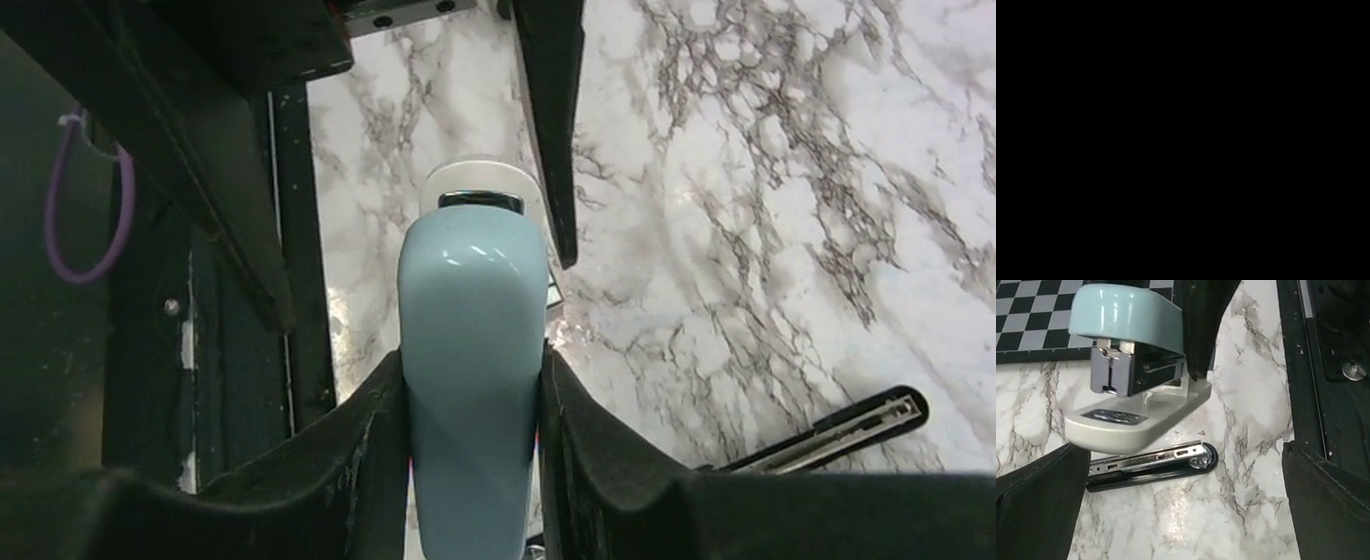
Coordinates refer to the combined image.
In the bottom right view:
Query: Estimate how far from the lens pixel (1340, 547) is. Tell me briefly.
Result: The depth is 9.0 cm.
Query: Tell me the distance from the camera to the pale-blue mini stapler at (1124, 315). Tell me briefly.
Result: It's about 10.1 cm away.
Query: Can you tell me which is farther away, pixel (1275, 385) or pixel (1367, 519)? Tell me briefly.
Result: Pixel (1275, 385), by depth.
